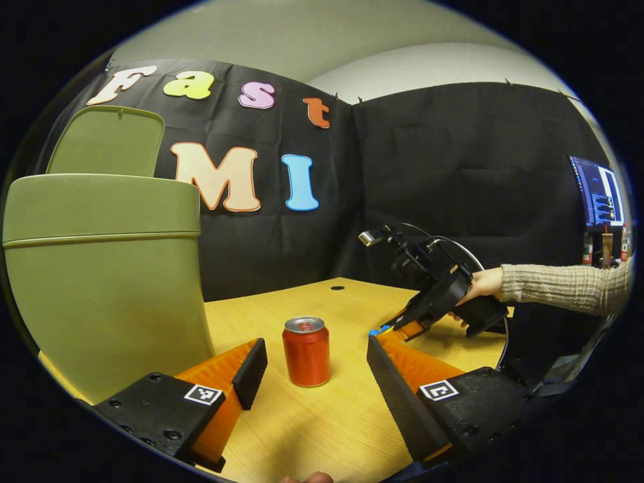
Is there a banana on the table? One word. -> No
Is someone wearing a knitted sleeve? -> Yes, on the right.
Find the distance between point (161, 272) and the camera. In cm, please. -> Approximately 11.4 cm.
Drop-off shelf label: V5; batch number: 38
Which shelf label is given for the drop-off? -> Shelf V5
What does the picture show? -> A fisheye view of a wooden table with a red can between two gripper jaws, a green bin on the left, and a person's hand holding a black device on the right, in front of dark curtains with colorful letters.
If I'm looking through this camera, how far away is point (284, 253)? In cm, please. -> Approximately 83.4 cm.
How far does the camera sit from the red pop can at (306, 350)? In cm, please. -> Approximately 21.1 cm.
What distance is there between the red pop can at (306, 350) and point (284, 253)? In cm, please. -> Approximately 64.3 cm.
